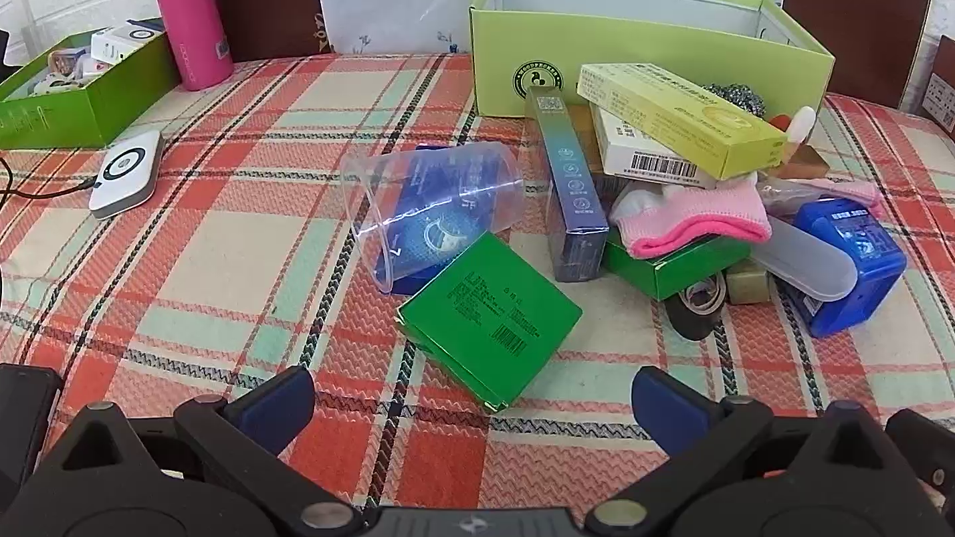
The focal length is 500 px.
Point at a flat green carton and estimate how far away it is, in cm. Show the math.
Pixel: (489, 315)
Opposite edges: (438, 274), (543, 366)
Size in the image = √((543 - 438)² + (366 - 274)²) = 140 px
Actual size ≈ 6.0 cm
Depth = focal length × actual size / size in the image = 500 × 6.0 / 140 = 21.4 cm
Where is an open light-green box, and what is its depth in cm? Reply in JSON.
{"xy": [635, 34], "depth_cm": 30.1}
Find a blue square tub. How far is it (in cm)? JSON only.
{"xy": [851, 258], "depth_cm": 18.1}
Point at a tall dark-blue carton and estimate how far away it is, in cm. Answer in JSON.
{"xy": [570, 191], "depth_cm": 25.1}
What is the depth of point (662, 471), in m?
0.069
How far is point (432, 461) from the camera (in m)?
0.189
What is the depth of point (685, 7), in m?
0.409
